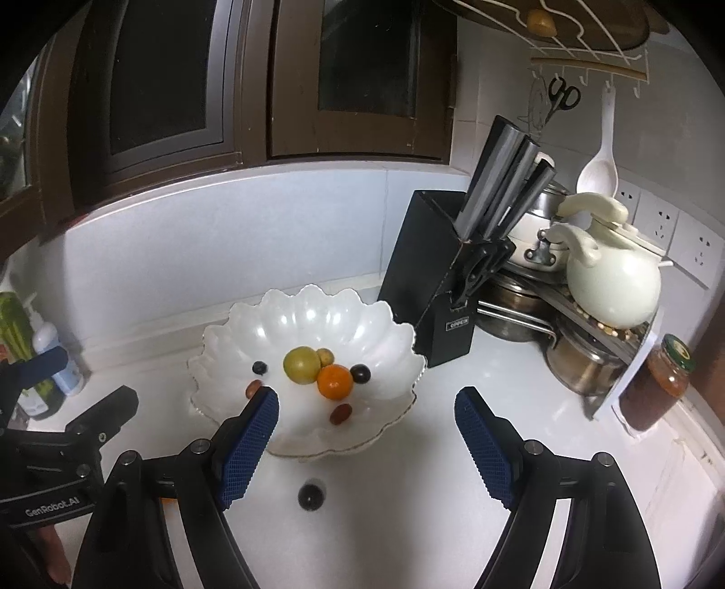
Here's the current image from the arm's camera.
Say whether the surface at <594, 276> is located less than 13 centimetres from the camera that shot this.
Answer:
No
Taking the surface at <456, 501> as the closer one, how much farther is the surface at <177, 410>?
Answer:
Approximately 6.7 centimetres
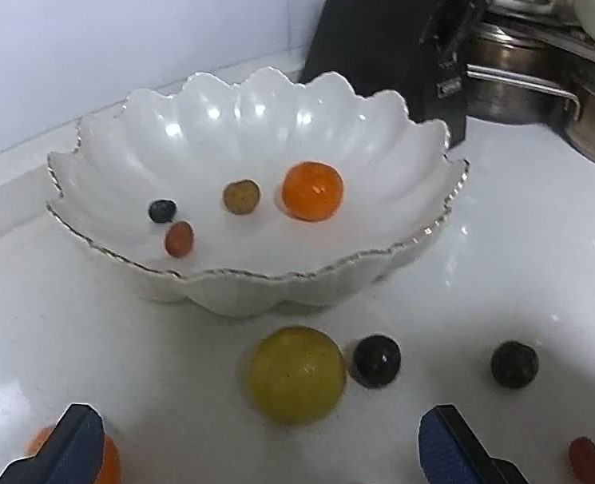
Say whether the surface at <436, 334> is located less than 14 centimetres from the camera that shot this.
Answer:
No
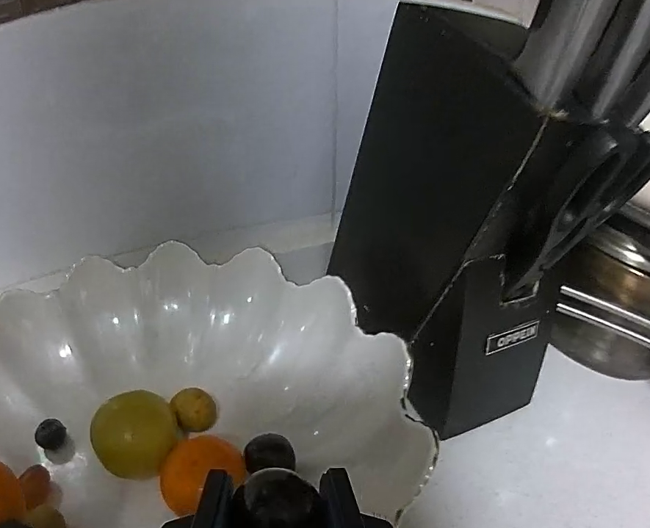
Say whether the surface at <415, 145> is located less than 50 centimetres from the camera that shot this.
Answer:
Yes
